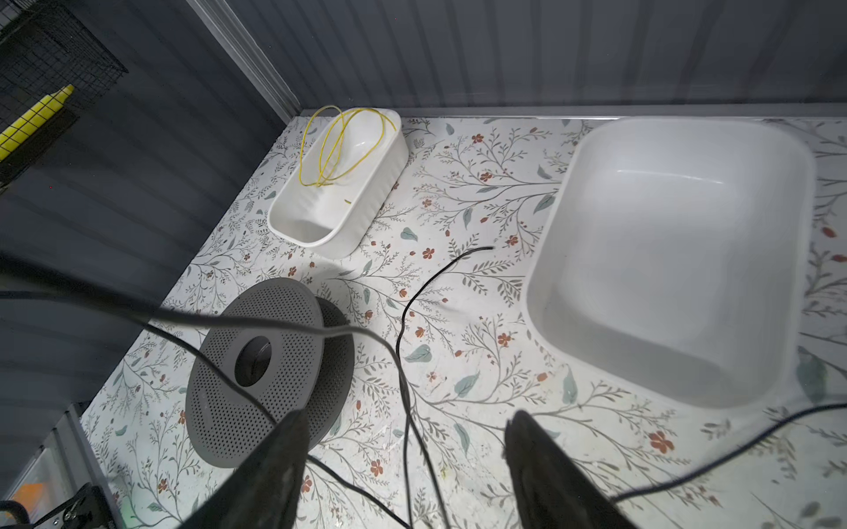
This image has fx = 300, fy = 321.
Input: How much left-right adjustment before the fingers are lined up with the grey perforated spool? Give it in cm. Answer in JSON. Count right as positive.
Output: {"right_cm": -18.2}
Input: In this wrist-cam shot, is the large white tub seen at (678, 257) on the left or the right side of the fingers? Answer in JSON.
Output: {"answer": "right"}
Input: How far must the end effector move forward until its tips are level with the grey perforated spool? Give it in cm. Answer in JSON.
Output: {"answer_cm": 20.9}
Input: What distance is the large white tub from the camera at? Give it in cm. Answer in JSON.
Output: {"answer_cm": 28.3}
